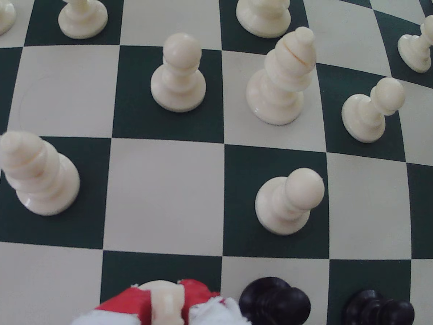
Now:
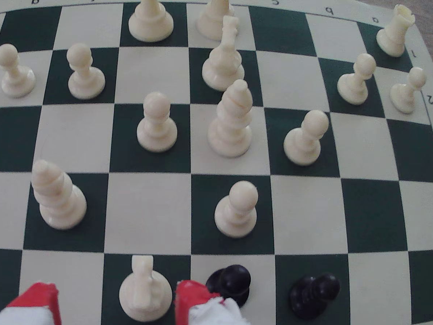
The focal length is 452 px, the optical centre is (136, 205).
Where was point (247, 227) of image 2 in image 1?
[298, 223]
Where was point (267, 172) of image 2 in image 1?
[322, 149]
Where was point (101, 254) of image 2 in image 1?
[99, 251]
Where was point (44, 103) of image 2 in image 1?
[27, 43]
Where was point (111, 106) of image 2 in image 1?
[115, 48]
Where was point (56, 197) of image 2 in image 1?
[36, 179]
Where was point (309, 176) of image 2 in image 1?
[372, 157]
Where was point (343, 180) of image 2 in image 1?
[409, 165]
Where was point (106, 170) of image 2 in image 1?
[108, 134]
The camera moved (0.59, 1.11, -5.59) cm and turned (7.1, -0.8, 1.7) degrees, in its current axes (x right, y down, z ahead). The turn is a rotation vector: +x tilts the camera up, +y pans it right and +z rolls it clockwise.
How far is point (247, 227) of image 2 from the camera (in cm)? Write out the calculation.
Same point in image 1: (298, 223)
Lens distortion: too large to triangulate
Depth: about 18.8 cm
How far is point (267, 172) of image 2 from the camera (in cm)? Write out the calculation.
Same point in image 1: (322, 149)
Lens distortion: too large to triangulate
Depth: about 20.1 cm
